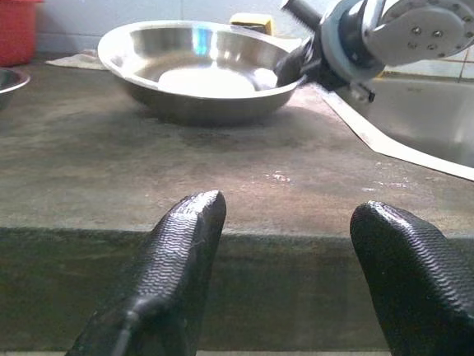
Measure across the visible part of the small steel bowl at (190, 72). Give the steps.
Real size ~ 15.2 cm
Edge pixels: (108, 68), (276, 77)
Size in the image = sqrt((276 - 108)**2 + (77 - 68)**2) = 168 px
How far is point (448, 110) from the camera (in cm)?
63.5
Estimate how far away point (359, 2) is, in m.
0.233
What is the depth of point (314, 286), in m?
0.152
